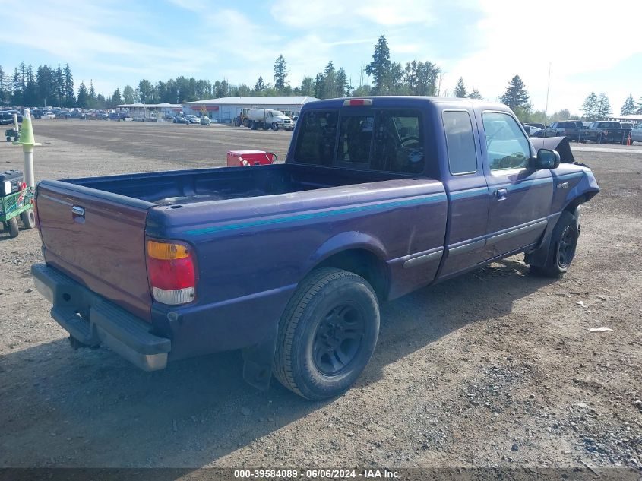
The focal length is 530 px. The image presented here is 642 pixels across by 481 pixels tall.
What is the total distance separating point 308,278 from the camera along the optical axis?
346 centimetres

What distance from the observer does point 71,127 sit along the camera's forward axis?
58844mm

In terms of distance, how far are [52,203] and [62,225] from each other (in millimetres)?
234

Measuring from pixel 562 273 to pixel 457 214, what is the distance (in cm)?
271

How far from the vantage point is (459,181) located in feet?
14.5

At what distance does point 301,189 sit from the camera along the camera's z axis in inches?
211

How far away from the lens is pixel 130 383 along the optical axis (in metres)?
3.80

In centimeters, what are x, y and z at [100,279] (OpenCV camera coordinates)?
(-138, 24, 332)

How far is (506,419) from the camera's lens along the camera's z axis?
11.3 ft

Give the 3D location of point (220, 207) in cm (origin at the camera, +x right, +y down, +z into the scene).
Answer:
(-55, -18, 290)

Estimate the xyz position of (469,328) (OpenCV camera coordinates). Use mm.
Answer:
(1364, 811, 4871)

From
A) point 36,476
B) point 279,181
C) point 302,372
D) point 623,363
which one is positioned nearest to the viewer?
point 36,476

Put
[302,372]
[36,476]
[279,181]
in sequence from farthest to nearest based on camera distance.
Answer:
[279,181]
[302,372]
[36,476]

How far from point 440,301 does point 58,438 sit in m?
3.72

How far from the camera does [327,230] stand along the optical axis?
3.37 m

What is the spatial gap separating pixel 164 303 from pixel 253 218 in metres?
0.67

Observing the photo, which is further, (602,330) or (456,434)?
(602,330)

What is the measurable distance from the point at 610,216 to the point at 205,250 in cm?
989

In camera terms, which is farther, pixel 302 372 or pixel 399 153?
pixel 399 153

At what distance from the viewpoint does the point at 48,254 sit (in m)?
3.98

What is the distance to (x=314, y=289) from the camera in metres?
3.38

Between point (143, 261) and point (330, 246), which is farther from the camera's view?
point (330, 246)

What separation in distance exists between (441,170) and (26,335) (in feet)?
12.3
